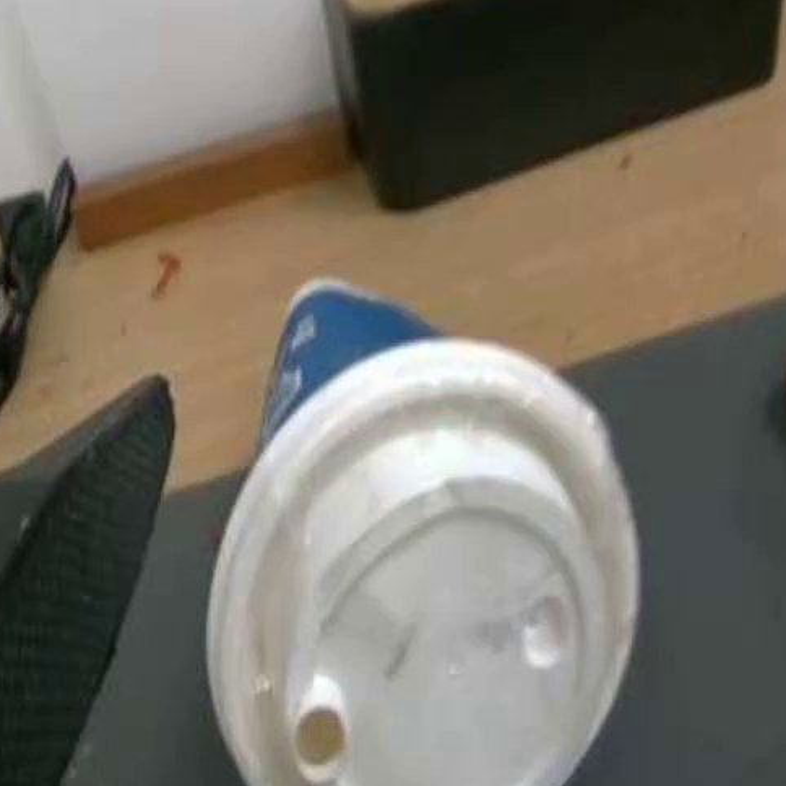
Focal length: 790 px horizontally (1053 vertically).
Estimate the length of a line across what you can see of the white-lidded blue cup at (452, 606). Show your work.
Real span: about 8.6 cm
Edge pixels: (221, 538), (629, 658)
Span in pixels = sqrt((629 - 221)^2 + (658 - 538)^2) = 425 px
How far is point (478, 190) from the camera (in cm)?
39.8
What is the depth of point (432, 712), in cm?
14.8
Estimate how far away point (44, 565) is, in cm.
8.5
